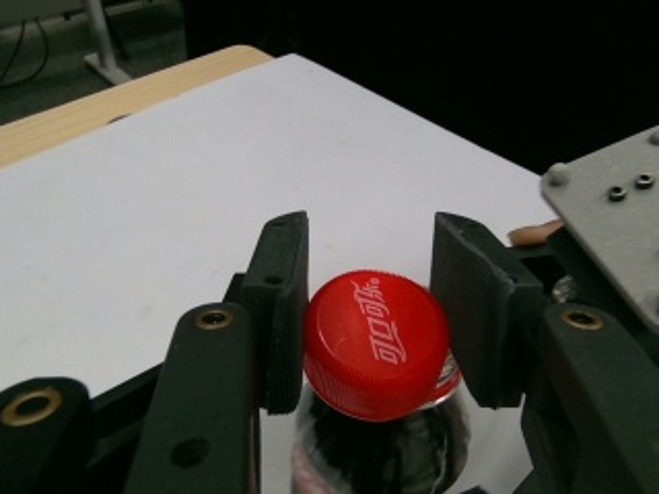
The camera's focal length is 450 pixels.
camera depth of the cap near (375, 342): 3 in
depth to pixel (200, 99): 20 in
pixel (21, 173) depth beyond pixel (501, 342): 12 in
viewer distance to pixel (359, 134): 19 in
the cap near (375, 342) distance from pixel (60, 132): 20 in
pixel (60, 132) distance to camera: 19 in
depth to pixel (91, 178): 16 in
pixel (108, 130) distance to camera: 18 in
